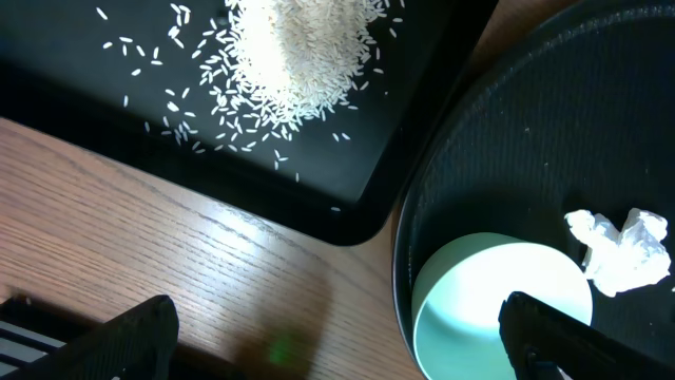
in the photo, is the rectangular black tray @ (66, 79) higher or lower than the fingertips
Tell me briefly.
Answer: The rectangular black tray @ (66, 79) is higher in the photo.
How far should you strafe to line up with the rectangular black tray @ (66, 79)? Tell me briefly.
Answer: About 16.7 cm to the left, I think.
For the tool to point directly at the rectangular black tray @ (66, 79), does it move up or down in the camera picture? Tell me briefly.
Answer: Shift up.
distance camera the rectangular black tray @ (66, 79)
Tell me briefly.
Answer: Its depth is about 20.8 cm.
